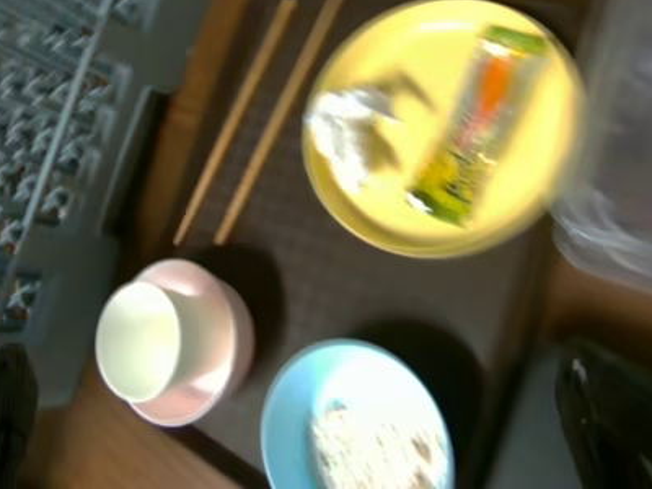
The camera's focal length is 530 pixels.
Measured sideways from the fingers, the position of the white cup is 90 millimetres to the left.
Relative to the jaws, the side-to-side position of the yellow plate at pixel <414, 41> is 95 millimetres to the right.
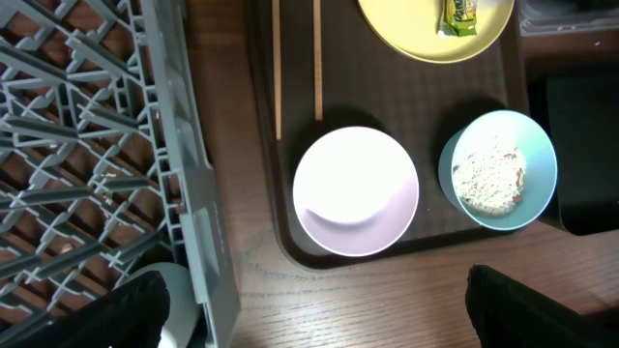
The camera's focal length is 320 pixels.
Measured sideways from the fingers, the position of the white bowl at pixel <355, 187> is 46 millimetres to the right.
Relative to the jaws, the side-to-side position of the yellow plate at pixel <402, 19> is 99 millimetres to the right.
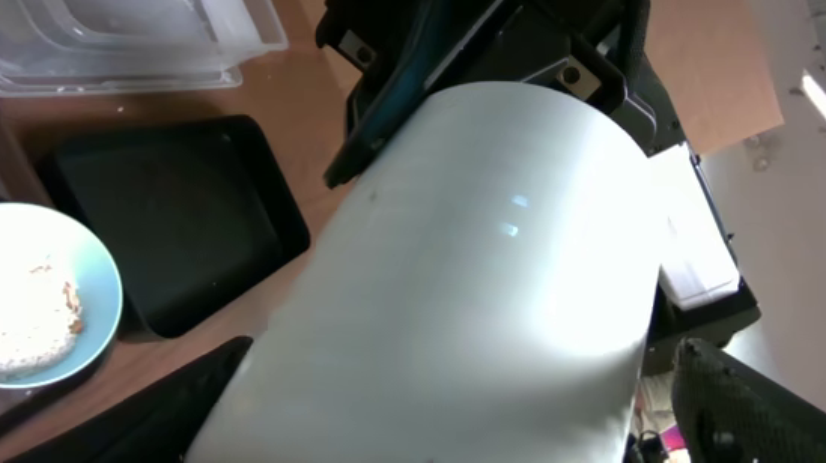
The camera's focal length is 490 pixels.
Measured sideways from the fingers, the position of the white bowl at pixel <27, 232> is 310 millimetres to the left.
